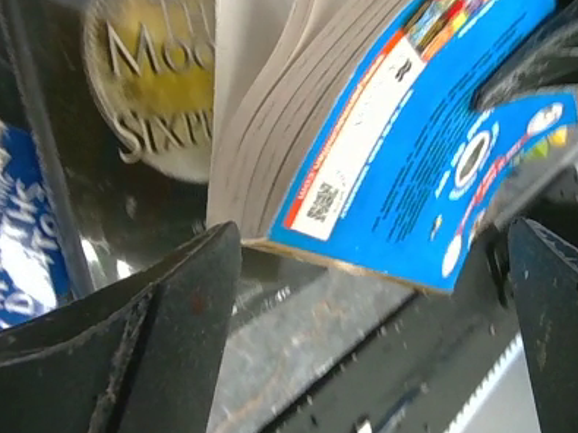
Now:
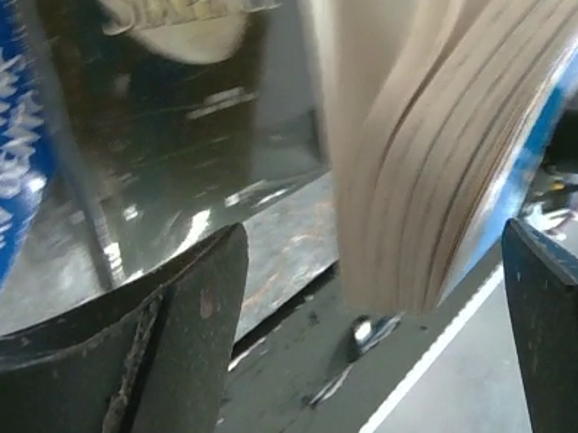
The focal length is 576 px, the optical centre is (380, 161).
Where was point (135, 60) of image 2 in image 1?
[139, 187]
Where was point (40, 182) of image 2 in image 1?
[53, 299]
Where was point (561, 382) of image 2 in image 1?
on the gripper
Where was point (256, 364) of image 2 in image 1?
out of view
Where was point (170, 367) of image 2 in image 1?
on the gripper
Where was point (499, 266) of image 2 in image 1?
[501, 359]
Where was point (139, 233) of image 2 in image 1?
hidden
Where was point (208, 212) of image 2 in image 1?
hidden
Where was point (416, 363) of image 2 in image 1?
out of view
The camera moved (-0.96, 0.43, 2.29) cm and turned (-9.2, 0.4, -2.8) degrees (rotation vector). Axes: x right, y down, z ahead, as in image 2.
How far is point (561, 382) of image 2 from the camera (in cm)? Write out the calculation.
Match in image 1: it moves with the camera, so can't triangulate
Depth by eye ≈ 10.0 cm
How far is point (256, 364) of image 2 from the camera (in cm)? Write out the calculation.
Match in image 1: out of view, so can't triangulate
Depth by eye ≈ 32.9 cm
